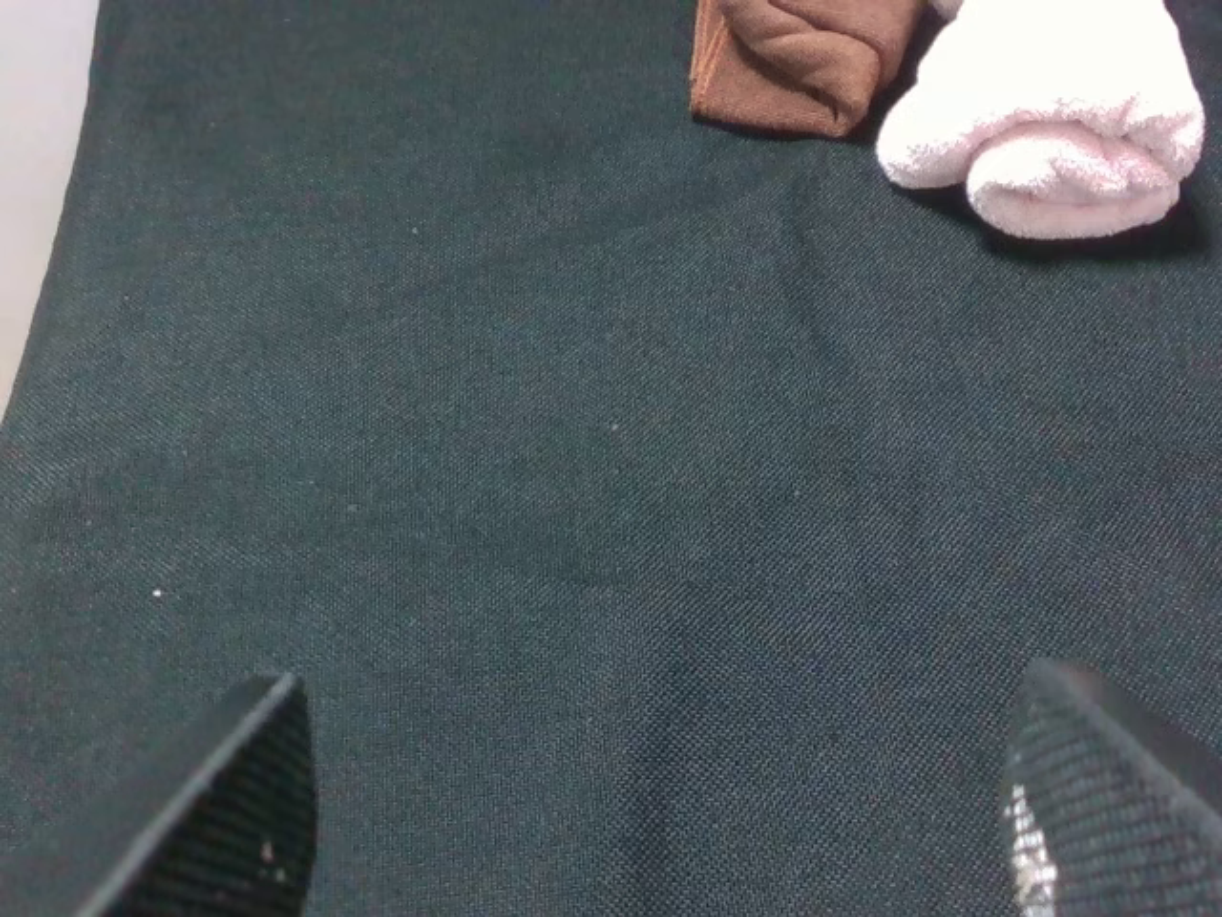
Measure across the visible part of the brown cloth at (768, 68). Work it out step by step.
True size ≈ 8.5 cm
Edges: (694, 68), (898, 68)
Size in the image = 898 − 694 = 204 px
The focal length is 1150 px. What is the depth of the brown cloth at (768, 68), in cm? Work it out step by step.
Depth = focal length × true size / size in the image = 1150 × 8.5 / 204 = 47.9 cm
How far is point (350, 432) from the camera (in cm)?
42.8
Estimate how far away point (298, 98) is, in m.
0.524
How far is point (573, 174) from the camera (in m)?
0.492
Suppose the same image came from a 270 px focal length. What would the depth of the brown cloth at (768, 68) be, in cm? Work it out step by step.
Depth = focal length × true size / size in the image = 270 × 8.5 / 204 = 11.2 cm
